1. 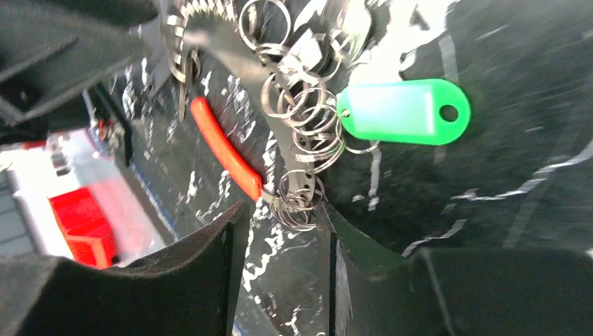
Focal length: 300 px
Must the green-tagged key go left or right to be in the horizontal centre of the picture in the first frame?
Left.
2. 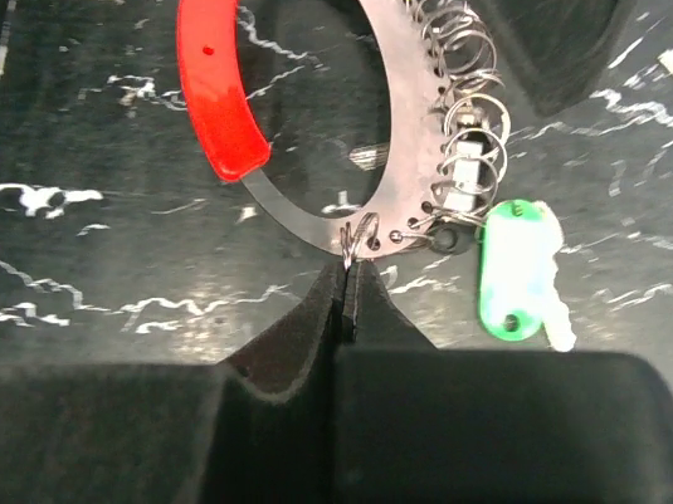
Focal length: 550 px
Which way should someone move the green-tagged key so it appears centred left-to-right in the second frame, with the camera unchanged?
Left.
